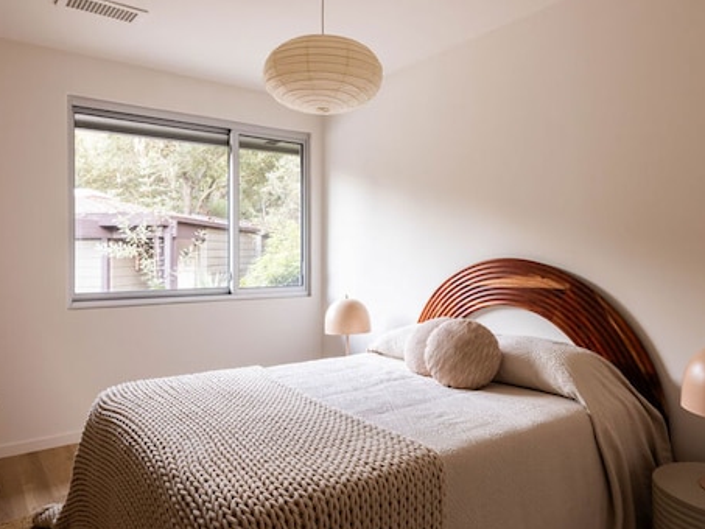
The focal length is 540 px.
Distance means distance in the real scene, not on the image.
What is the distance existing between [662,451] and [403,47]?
8.26 feet

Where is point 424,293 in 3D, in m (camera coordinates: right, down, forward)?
(0.46, 0.19, 3.56)

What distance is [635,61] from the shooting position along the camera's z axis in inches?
98.4

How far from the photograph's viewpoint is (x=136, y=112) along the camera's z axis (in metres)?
3.51

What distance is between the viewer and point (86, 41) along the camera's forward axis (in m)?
3.07

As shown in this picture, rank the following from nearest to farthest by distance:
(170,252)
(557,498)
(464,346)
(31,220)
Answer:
(557,498)
(464,346)
(31,220)
(170,252)

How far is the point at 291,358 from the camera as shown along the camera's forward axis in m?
4.29

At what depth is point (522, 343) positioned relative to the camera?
2648 mm

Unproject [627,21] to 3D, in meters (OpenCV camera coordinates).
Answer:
(1.25, -1.11, 2.52)

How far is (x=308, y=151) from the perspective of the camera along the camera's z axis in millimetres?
4387

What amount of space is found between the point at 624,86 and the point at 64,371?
11.4 ft

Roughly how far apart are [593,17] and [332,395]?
85.5 inches

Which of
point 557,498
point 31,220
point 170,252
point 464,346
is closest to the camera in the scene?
point 557,498

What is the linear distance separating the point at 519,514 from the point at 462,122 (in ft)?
7.30

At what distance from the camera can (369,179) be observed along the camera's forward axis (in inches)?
157

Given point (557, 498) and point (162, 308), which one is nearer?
point (557, 498)

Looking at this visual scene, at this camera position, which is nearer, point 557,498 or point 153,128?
point 557,498

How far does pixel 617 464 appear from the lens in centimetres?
218

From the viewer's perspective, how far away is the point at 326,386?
251 centimetres

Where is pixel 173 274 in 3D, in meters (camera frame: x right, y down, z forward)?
(-1.29, 0.07, 3.79)

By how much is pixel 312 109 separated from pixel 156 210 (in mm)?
1931

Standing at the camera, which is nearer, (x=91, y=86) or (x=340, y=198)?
(x=91, y=86)

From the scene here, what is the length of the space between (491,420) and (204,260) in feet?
8.39
